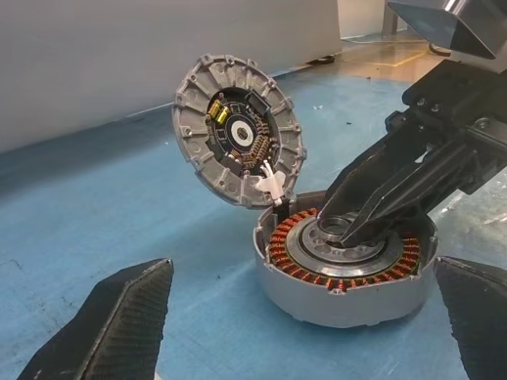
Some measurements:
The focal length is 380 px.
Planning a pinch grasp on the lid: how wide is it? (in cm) 9.0
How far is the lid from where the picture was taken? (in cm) 22.8
